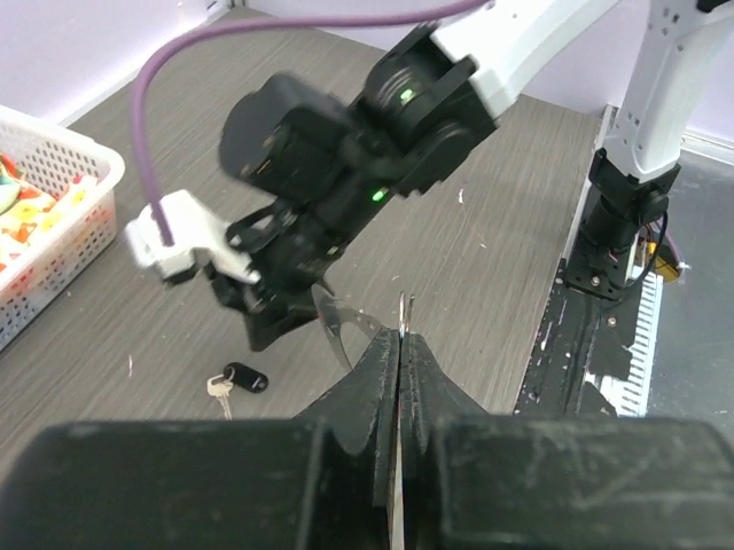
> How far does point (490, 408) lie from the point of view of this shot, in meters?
Close to 0.497 m.
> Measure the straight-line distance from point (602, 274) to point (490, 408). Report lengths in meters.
I get 0.234 m.
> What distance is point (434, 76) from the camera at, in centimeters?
Roughly 31.1 cm.
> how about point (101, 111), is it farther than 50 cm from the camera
yes
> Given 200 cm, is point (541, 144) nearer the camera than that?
yes
